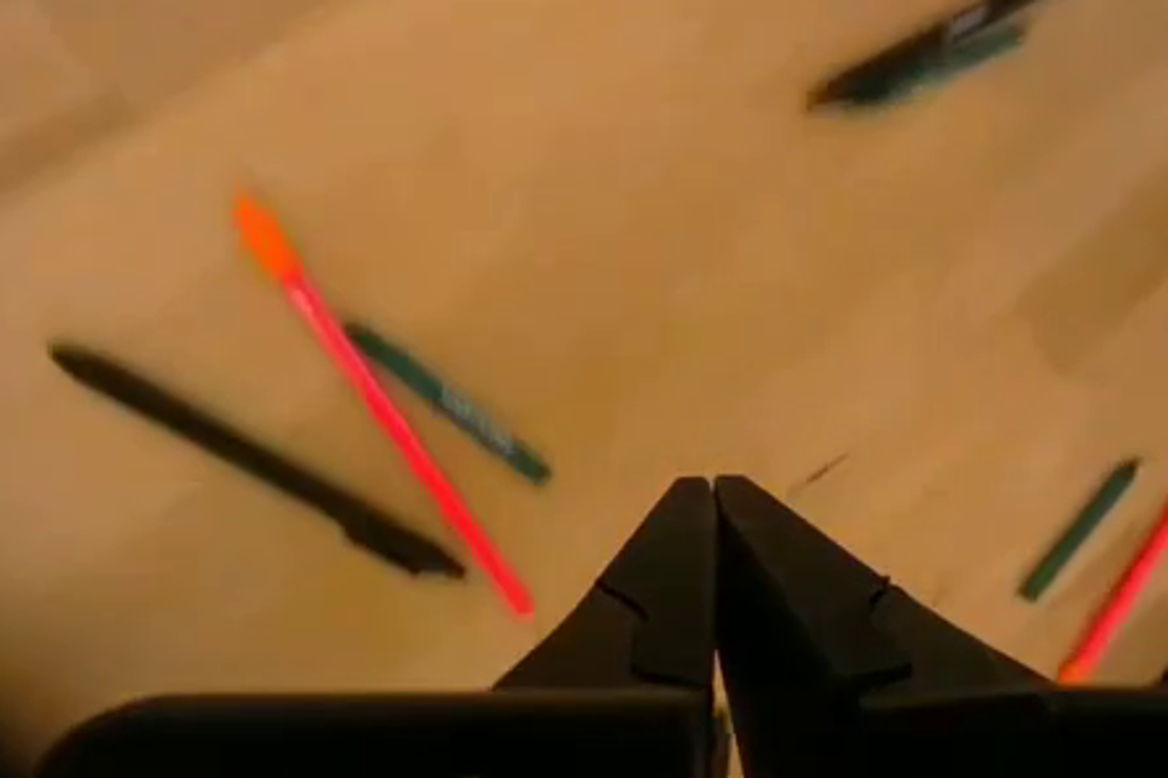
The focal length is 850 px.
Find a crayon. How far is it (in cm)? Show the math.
Location: (1080, 527)
Opposite edges: (1024, 598), (1136, 459)
Size in pixels = √((1136 − 1024)² + (598 − 459)²) = 179 px
Physical size ≈ 8.9 cm
Depth = focal length × physical size ÷ size in pixels = 850 × 8.9 ÷ 179 = 42.3 cm
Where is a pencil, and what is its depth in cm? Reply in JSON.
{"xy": [1156, 546], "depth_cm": 42.4}
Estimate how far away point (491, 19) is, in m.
0.280
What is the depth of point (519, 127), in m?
0.289
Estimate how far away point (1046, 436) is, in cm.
39.2
